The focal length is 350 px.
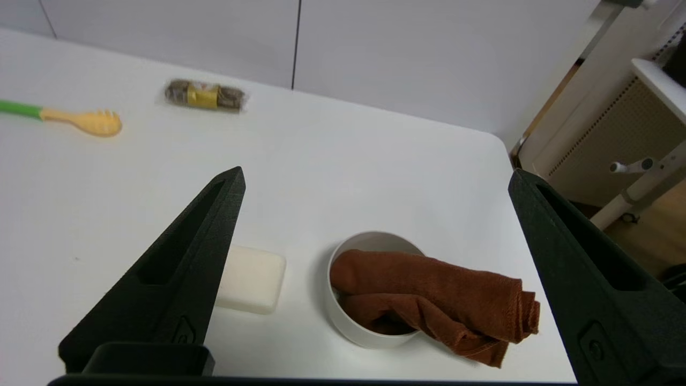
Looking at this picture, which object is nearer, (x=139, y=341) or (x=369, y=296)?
(x=139, y=341)

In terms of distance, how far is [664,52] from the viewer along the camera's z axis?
1.127 meters

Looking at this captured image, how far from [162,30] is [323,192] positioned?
0.400 metres

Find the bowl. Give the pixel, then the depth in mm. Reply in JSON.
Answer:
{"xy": [343, 321], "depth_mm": 317}

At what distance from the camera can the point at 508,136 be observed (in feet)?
2.243

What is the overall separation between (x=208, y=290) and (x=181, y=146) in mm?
459

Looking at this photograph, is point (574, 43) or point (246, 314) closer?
point (246, 314)

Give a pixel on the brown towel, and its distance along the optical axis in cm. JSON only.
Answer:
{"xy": [429, 295], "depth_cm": 28.8}

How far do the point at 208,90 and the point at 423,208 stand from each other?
1.248 ft

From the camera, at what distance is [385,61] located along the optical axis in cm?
58.6

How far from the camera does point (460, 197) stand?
53.7 cm

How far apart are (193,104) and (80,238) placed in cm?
26.7

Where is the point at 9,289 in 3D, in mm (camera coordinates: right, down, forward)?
(-312, 85, 322)

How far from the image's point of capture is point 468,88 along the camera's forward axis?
61.1 centimetres

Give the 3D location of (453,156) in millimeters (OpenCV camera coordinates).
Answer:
(188, -72, 607)

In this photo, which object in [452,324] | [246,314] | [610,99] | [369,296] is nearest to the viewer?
[452,324]

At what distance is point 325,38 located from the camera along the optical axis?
1.854ft

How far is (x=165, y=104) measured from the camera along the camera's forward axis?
55.4 cm

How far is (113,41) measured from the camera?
1.984 feet
